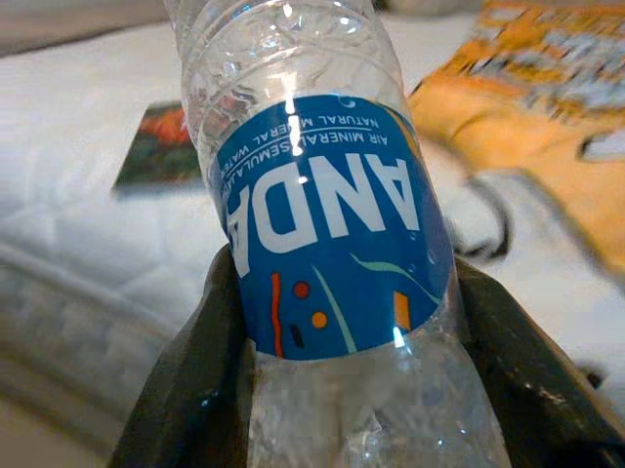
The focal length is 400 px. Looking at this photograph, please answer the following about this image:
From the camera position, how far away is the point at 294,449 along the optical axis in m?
0.069

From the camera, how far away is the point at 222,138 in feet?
0.276

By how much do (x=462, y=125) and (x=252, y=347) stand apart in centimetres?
38.6

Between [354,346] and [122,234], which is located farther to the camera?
[122,234]

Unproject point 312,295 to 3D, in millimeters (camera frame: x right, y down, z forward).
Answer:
(0, 10, 65)

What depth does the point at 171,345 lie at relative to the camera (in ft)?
0.216

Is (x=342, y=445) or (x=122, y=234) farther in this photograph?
(x=122, y=234)

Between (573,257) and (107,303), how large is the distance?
0.398 m

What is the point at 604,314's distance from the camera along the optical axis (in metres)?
0.227

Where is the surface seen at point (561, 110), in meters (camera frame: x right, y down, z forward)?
(0.241, -0.119, 0.382)

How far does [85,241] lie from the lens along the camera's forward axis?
387mm

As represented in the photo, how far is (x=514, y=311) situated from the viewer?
2.73 inches

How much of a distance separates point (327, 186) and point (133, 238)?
0.347 metres

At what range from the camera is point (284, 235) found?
6.7cm

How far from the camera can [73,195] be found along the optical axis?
0.414 metres

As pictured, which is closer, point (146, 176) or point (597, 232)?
point (597, 232)
